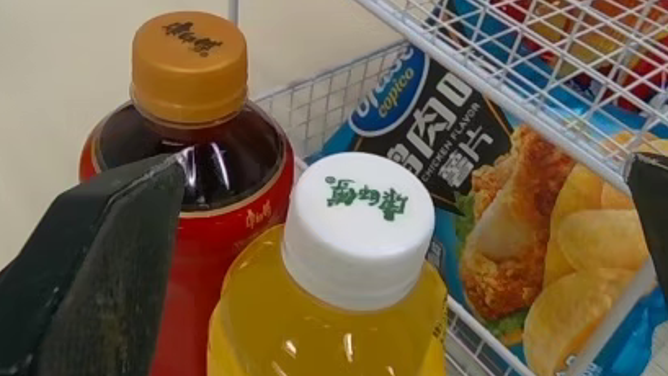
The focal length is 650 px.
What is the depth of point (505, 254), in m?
0.24
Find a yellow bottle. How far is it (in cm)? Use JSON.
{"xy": [337, 340], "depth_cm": 13.3}
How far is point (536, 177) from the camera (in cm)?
24.1
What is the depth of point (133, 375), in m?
0.08
